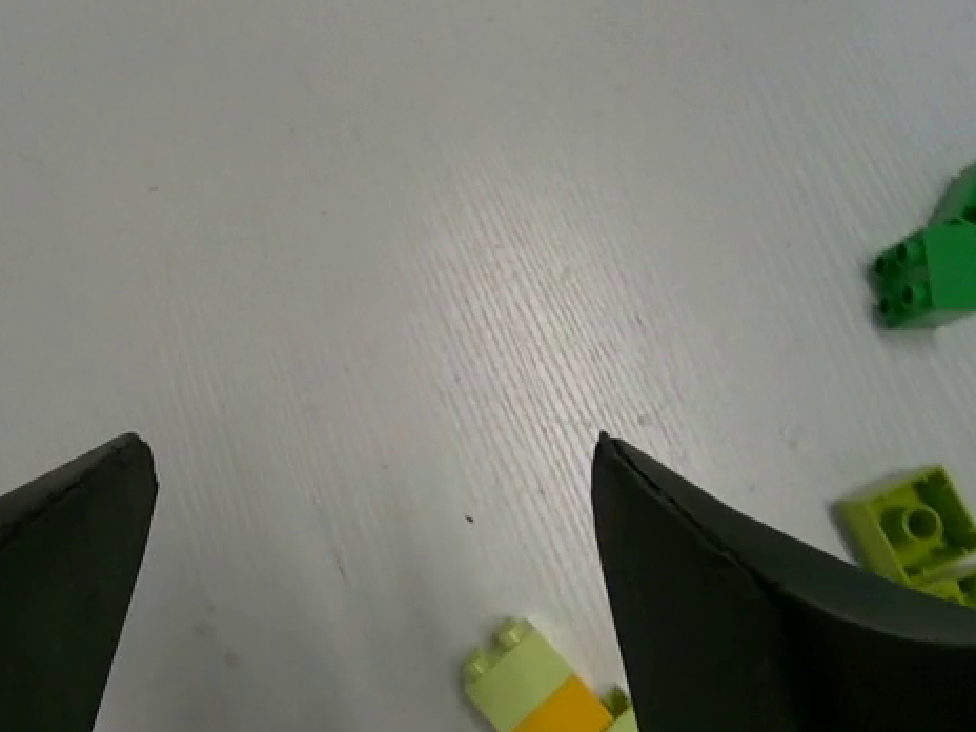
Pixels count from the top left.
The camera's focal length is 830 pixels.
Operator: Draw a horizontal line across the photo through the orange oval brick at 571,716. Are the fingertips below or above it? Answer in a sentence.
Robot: The fingertips appear above the orange oval brick at 571,716 in the photo.
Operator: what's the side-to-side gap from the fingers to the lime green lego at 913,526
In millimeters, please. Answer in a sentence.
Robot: Compared with the fingertips, the lime green lego at 913,526 sits off to the side by 189 mm right.
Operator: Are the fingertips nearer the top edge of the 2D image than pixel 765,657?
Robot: Yes.
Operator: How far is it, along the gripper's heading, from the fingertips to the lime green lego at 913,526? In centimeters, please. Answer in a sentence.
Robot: The axial distance from the jaws to the lime green lego at 913,526 is 6.1 cm.
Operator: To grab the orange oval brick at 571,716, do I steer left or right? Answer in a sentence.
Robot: The side of the gripper that the orange oval brick at 571,716 is on is the right.
